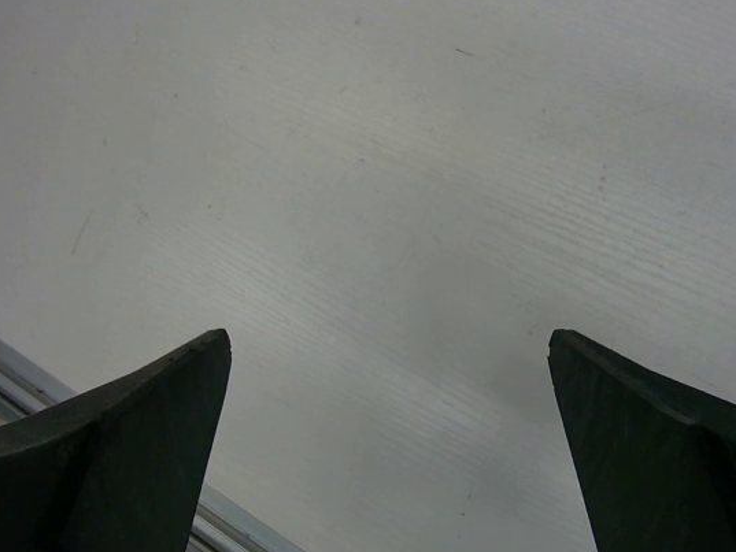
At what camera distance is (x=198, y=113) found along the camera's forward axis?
31.4 centimetres

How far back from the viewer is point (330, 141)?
0.29 metres

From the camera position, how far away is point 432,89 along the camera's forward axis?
10.77 inches

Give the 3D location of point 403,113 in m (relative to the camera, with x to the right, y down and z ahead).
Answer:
(0.019, -0.085, 0.277)

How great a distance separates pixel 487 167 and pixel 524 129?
0.085 ft

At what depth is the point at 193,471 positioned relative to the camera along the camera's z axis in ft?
0.41

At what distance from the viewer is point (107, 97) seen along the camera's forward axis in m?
0.33

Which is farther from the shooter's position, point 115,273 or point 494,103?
point 115,273

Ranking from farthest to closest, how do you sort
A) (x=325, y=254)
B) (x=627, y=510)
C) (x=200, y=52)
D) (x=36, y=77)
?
1. (x=36, y=77)
2. (x=200, y=52)
3. (x=325, y=254)
4. (x=627, y=510)

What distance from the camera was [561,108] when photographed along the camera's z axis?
0.833 feet

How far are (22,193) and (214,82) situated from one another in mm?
148

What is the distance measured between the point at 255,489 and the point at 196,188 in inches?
6.65

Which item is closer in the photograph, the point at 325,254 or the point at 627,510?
the point at 627,510

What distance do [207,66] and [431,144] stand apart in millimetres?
143

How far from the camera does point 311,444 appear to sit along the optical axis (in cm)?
28.2

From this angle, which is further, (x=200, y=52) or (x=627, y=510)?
(x=200, y=52)

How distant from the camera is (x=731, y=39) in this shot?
0.764 feet

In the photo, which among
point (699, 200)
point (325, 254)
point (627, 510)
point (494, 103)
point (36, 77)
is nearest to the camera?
point (627, 510)

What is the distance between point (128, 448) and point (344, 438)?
191 millimetres

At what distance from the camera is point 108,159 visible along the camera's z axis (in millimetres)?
331

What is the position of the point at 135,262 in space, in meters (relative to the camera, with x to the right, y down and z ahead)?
(-0.136, -0.008, 0.321)

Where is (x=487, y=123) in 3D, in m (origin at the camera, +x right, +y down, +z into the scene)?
(0.060, -0.076, 0.264)

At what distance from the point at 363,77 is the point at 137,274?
172 mm
